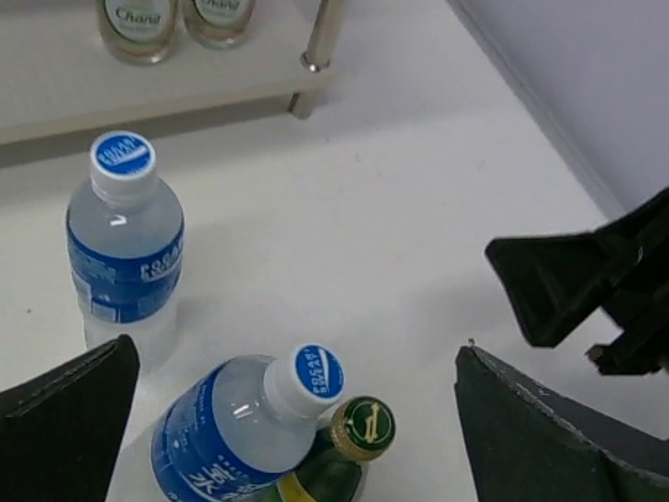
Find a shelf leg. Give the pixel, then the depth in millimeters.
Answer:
[334,9], 512 millimeters

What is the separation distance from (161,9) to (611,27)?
1.796ft

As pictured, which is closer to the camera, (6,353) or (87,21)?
(6,353)

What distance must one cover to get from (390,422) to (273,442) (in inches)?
2.24

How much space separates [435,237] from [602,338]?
19.3 centimetres

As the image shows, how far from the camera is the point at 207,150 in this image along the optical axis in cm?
55.1

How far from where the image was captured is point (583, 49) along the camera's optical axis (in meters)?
0.758

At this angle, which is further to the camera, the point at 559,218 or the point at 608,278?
the point at 559,218

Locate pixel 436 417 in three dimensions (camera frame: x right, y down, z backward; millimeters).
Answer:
(85, 138, -467)

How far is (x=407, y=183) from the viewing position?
0.604 m

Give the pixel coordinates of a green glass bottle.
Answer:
[327,474]

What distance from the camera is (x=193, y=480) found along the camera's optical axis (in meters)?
0.245

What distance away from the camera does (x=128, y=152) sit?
0.874 feet

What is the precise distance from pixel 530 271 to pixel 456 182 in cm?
32.0

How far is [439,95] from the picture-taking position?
0.701 m

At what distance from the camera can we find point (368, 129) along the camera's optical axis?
63.2cm

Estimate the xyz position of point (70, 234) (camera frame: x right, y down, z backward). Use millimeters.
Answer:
(-135, -8, -289)

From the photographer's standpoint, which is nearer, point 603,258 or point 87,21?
point 603,258

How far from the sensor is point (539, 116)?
2.517 ft
